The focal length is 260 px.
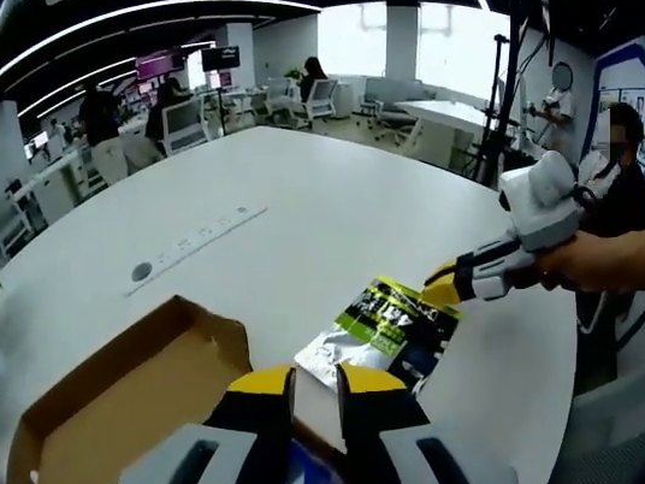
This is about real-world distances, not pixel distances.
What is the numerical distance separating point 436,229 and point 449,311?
0.17 meters

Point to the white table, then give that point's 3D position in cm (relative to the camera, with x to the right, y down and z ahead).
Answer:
(321, 208), at (-0.1, -5.9, 45.0)

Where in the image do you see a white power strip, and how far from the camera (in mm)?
[207, 235], 393 mm

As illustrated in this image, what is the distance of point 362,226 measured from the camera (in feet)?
1.33

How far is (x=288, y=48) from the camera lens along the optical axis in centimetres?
481.8

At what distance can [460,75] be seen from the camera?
10.700ft

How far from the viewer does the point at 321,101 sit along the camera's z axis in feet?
9.93

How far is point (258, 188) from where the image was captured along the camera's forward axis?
52.0cm

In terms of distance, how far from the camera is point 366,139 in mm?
3391

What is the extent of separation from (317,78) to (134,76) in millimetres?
4598

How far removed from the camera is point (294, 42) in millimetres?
4658

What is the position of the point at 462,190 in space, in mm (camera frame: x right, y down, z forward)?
(328, -123, 525)

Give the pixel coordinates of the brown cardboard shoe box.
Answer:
(105,431)

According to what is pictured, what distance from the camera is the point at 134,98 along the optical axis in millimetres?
3737

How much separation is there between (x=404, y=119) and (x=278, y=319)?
380.4cm

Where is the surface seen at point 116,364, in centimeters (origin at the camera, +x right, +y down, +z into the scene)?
(-21.4, 12.3, 17.4)

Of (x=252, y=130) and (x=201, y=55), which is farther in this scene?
(x=201, y=55)

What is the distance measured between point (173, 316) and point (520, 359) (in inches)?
15.66

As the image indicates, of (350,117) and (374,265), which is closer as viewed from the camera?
(374,265)

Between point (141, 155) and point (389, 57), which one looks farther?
point (389, 57)

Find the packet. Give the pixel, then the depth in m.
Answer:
(382,329), 0.257 m

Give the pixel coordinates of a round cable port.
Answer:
(141, 272)
